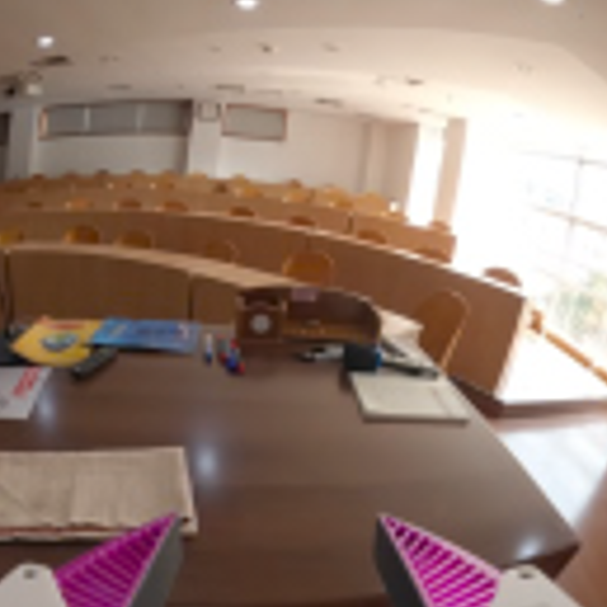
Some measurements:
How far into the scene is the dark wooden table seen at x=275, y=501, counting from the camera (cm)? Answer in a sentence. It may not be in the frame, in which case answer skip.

I'd say 56 centimeters.

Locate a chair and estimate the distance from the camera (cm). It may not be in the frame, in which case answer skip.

x=444, y=327, 253 centimeters

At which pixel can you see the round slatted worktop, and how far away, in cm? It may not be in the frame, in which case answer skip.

skip

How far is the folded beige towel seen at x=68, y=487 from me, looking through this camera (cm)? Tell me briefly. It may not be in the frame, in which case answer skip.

48 centimeters, roughly.

